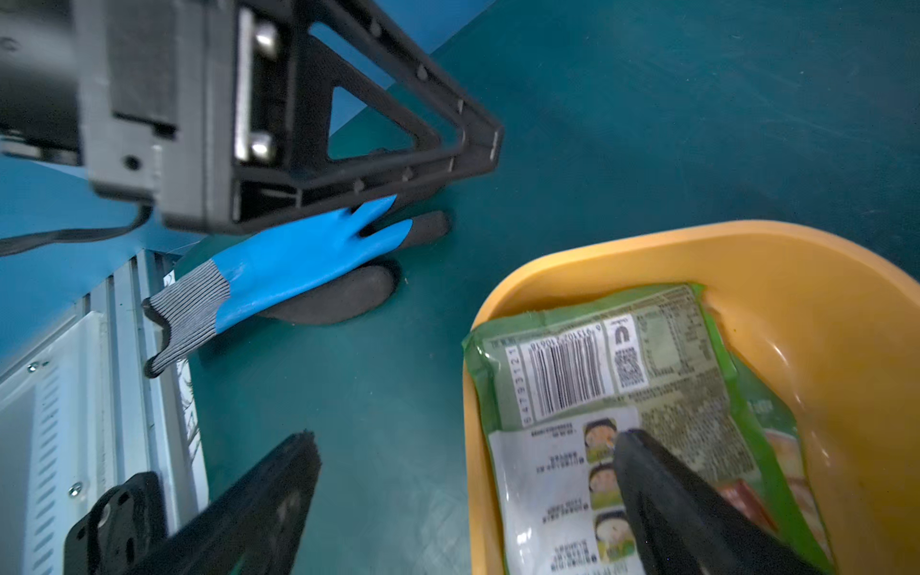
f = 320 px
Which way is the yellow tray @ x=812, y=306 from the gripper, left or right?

Right.

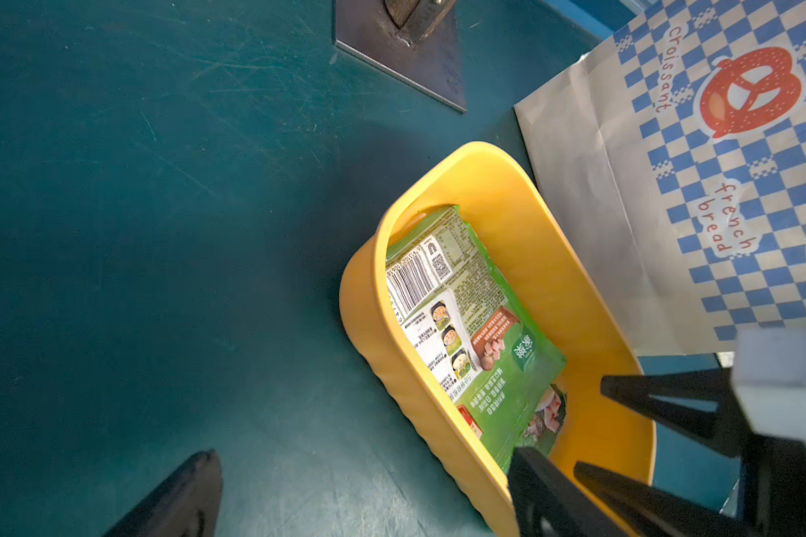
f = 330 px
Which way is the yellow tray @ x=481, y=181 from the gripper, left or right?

Right.

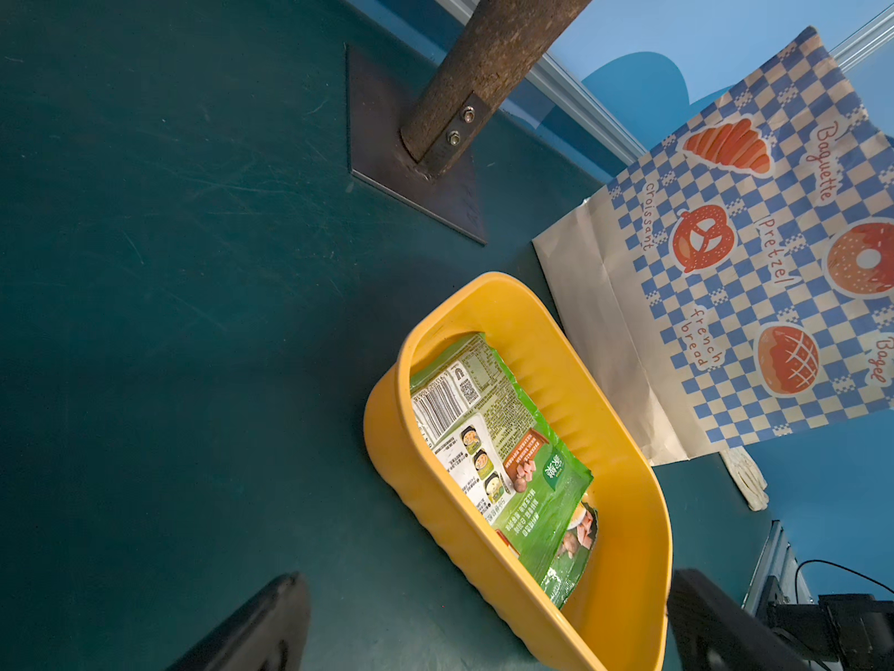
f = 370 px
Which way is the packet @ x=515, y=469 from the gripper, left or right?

Right.

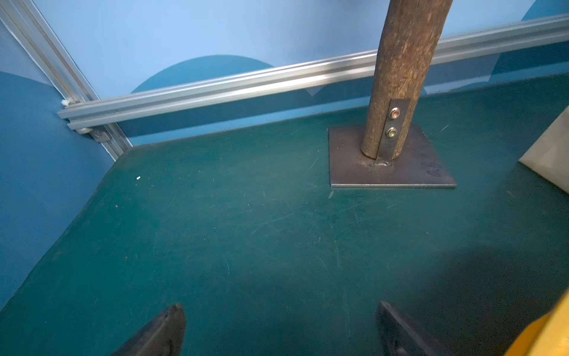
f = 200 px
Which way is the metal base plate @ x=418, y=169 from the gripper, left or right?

Right.

